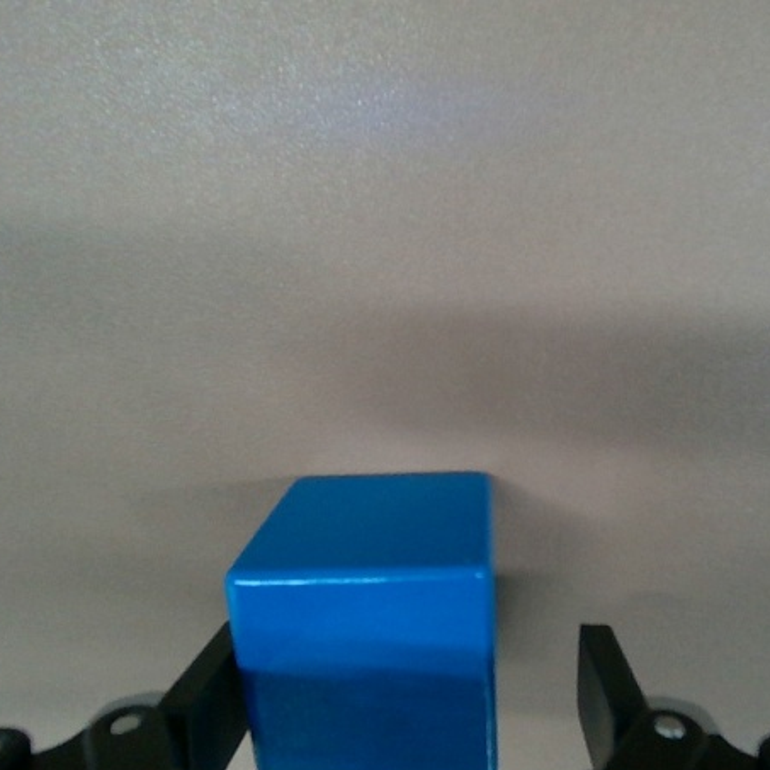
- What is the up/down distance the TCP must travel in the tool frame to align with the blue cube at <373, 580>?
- 3.3 centimetres up
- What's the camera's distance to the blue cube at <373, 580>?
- 12.1 centimetres
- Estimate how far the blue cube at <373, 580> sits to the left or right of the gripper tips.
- 0.7 centimetres left
